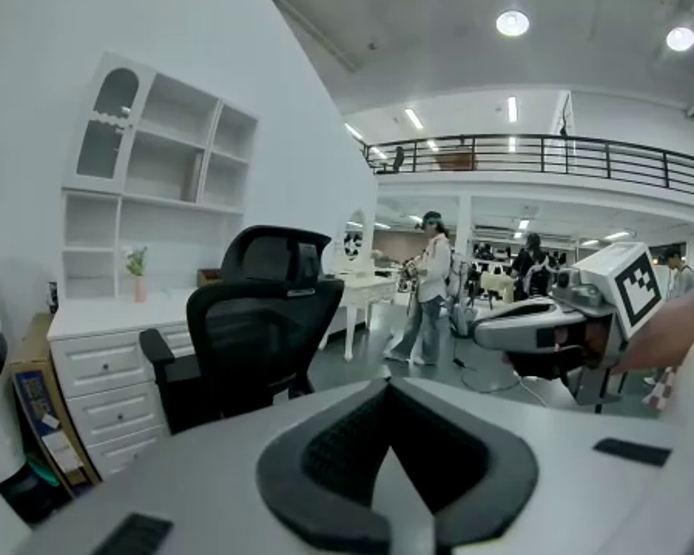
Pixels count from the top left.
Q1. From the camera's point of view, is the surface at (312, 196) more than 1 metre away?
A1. Yes.

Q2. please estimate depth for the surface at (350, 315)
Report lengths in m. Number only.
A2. 2.29

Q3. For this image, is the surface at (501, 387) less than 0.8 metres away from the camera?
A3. No.

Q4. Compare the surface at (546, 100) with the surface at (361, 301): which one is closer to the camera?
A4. surface at (361, 301)

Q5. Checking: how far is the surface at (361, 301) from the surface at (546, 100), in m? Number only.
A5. 6.89

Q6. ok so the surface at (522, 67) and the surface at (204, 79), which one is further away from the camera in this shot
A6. surface at (522, 67)

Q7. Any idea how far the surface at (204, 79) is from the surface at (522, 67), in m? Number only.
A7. 5.79

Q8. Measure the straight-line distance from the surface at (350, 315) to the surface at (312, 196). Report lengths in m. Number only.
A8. 1.20

